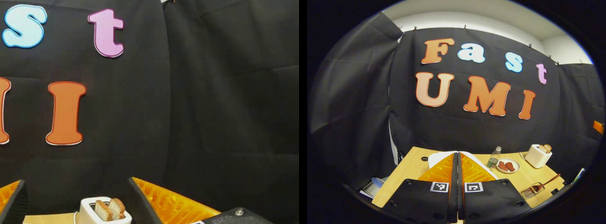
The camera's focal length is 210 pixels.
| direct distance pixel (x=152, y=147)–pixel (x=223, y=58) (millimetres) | 582 |
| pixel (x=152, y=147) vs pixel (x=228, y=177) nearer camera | pixel (x=228, y=177) |
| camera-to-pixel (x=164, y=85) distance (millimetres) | 1068 |
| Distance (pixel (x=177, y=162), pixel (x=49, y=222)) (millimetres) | 662 |
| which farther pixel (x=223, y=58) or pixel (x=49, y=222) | pixel (x=223, y=58) |
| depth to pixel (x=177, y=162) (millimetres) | 1026 |
